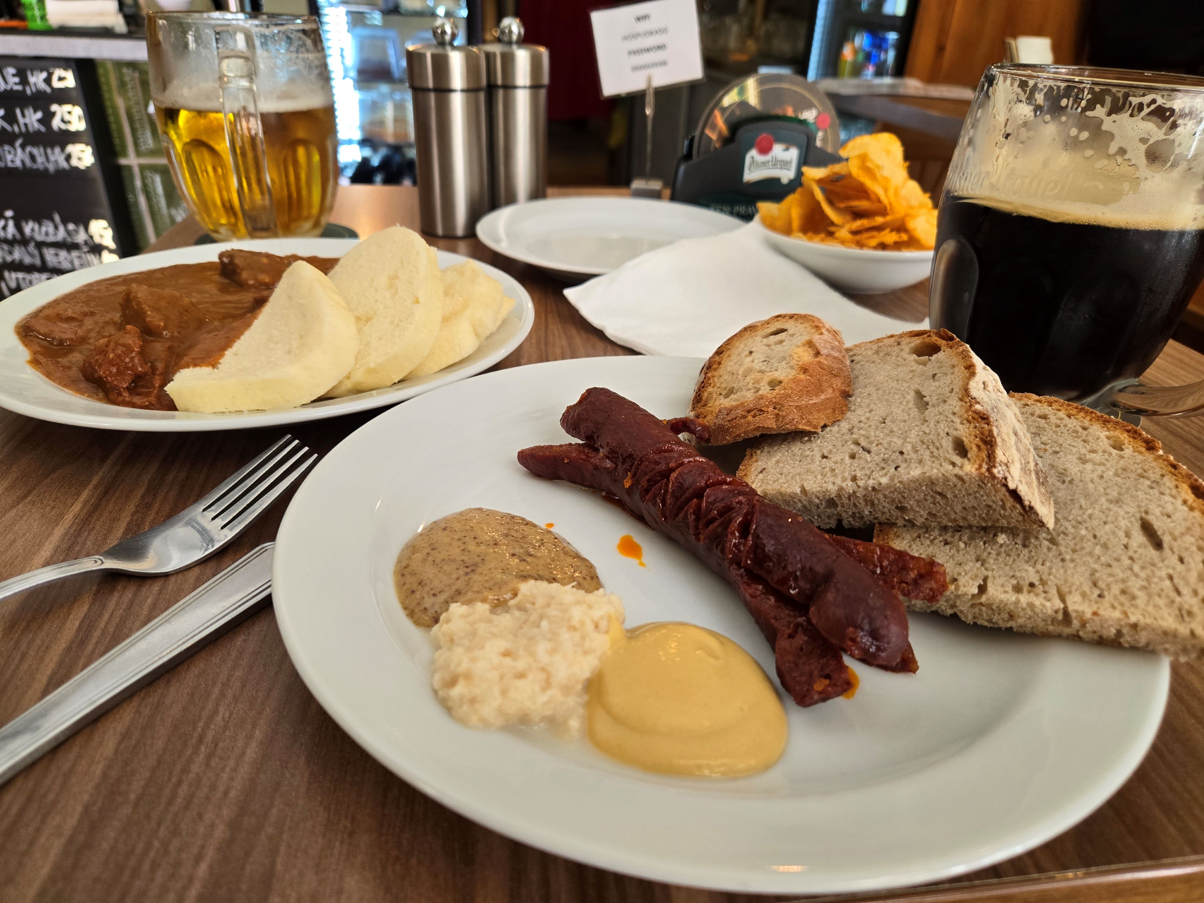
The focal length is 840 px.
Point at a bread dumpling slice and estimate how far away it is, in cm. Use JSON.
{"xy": [277, 352], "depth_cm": 33.4}
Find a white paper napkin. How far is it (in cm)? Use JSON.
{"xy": [714, 298], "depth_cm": 47.1}
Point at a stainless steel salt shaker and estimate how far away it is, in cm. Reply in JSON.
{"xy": [449, 132], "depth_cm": 53.8}
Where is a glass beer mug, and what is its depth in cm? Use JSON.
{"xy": [246, 120], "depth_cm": 44.5}
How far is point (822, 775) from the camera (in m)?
0.23
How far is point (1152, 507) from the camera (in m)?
0.28
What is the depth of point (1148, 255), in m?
0.32
